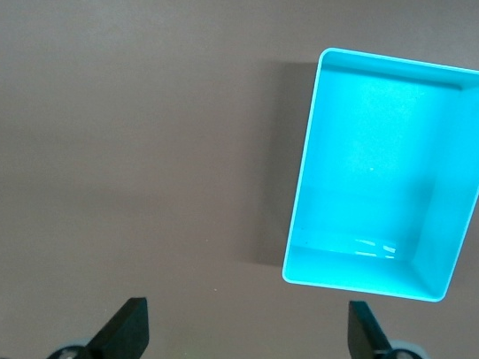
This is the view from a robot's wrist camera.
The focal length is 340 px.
what correction lines the end effector up with the turquoise bin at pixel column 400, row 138? horizontal and vertical
I need it in centimeters. Answer: 21.2 centimeters right and 8.7 centimeters up
How far ahead of the fingertips, along the gripper's axis, is the turquoise bin in centimeters? Answer: 38.1 centimeters
